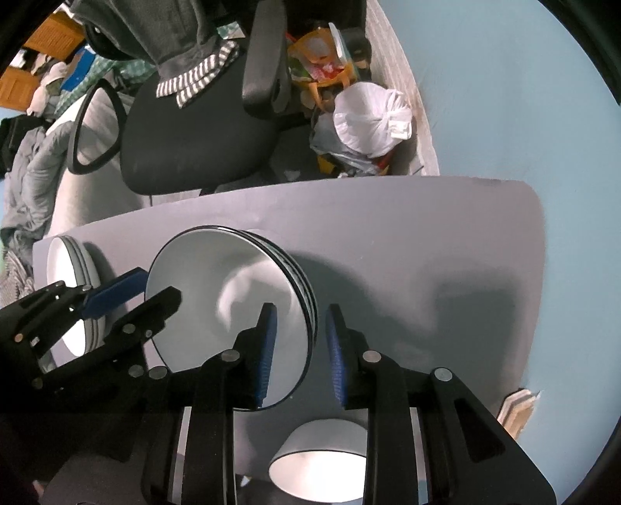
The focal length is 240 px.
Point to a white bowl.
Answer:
(321, 458)

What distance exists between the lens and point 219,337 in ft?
0.554

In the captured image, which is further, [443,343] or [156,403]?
[443,343]

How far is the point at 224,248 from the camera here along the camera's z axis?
15.0 cm

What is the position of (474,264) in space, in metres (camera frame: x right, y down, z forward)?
(0.143, 0.010, 0.159)

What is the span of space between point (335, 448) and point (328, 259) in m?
0.152

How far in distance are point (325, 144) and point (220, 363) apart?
60.6 cm

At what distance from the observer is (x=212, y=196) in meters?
0.197

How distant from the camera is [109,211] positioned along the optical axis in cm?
74.3

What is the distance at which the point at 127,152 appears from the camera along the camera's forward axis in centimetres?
45.9

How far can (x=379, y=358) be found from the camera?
0.077 meters

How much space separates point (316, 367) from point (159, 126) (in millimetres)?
592

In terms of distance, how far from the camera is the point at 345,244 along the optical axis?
17.9 centimetres

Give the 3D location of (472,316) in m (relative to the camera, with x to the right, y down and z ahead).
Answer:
(0.148, 0.055, 0.162)

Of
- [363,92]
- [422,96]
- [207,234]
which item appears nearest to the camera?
[207,234]

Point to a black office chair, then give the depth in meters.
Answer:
[193, 128], 0.425 meters

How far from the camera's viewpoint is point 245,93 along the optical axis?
24.5cm

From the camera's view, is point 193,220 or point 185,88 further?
point 185,88

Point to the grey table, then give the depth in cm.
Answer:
[408,241], 17.0 cm

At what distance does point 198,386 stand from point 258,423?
0.210 metres

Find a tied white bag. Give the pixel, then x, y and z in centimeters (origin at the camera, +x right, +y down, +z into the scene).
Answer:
[369,120], at (15.2, -29.6, 46.0)
